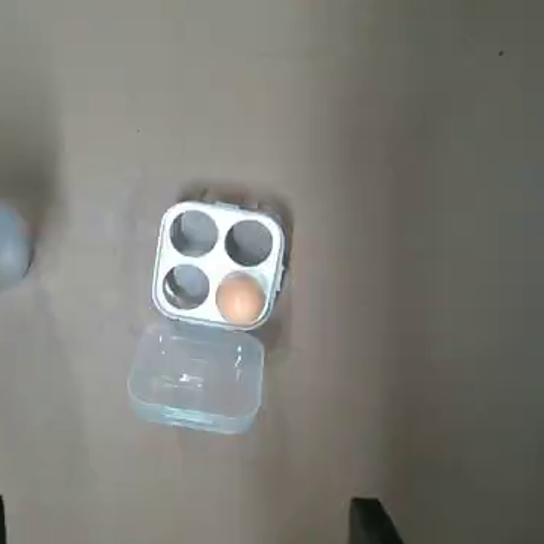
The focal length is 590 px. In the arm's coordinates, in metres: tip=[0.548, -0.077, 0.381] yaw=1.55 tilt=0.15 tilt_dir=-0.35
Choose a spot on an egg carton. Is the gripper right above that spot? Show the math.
Egg carton: pixel (211, 241)
Where the gripper would land: (228, 266)
Error right in the image ≈ -0.015 m
Error up in the image ≈ 0.020 m
Image right, in the arm's axes = (cos(yaw), sin(yaw)) = (cos(1.55), sin(1.55)) = (0.021, 1.000)
Image up, in the arm's axes = (-sin(yaw), cos(yaw)) = (-1.000, 0.021)
Move = error right · image right + error up · image up = -0.015 · (0.021, 1.000) + 0.020 · (-1.000, 0.021) = (-0.020, -0.015) m
Target = tip + move = (0.548, -0.077) + (-0.020, -0.015) = (0.528, -0.092) m
Length of the move = √((-0.020)² + (-0.015)²) = 0.025 m
Lined up (within 0.02 m)? 0.025 ≥ 0.02, so no
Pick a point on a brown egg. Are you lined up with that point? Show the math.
Brown egg: pixel (241, 300)
Where the gripper would land: (228, 266)
Error right in the image ≈ 0.011 m
Error up in the image ≈ -0.024 m
Image right, in the arm's axes = (cos(yaw), sin(yaw)) = (cos(1.55), sin(1.55)) = (0.021, 1.000)
Image up, in the arm's axes = (-sin(yaw), cos(yaw)) = (-1.000, 0.021)
Move = error right · image right + error up · image up = 0.011 · (0.021, 1.000) + (-0.024) · (-1.000, 0.021) = (0.024, 0.010) m
Target = tip + move = (0.548, -0.077) + (0.024, 0.010) = (0.572, -0.067) m
Length of the move = √(0.024² + 0.010²) = 0.026 m
Lined up (within 0.02 m)? 0.026 ≥ 0.02, so no
